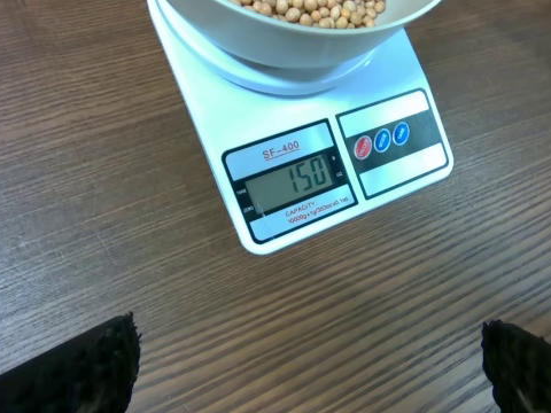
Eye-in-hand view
In the left-right direction, how far is the scale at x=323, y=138 from the fingers? Answer: 0.2cm right
teleop check: sideways distance from claw to the bowl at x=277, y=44? Answer: 1.7cm left
What is the remaining forward travel for the fingers to reach the scale? Answer: 14.8cm
Which direction along the image's vertical axis must the gripper shift to point at the bowl? Answer: up
